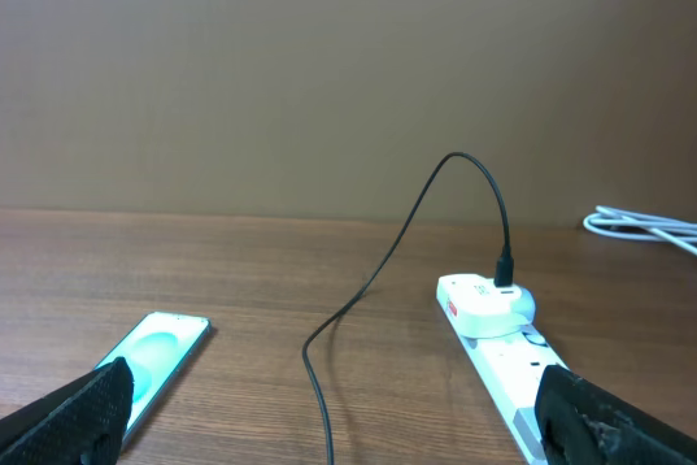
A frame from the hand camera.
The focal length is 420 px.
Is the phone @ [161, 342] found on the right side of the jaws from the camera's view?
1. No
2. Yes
1.
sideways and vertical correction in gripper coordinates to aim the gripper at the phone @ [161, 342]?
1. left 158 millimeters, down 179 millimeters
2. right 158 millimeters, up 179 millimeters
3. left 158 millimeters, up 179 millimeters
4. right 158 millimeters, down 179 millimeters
1.
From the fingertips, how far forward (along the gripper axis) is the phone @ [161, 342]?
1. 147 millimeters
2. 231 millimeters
2.
